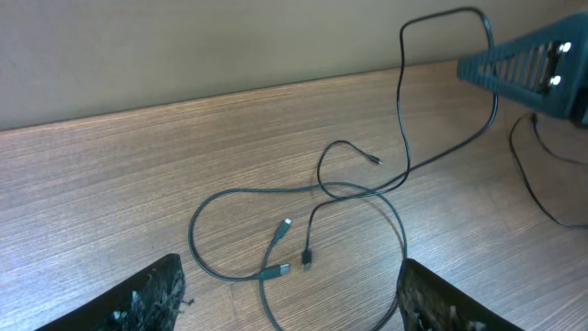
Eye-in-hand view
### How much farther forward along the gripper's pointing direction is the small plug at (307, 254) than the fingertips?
~24.3 centimetres.

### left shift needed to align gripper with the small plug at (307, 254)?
No.

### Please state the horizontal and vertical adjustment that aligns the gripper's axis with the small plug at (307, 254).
Right 1.8 centimetres; down 21.6 centimetres.

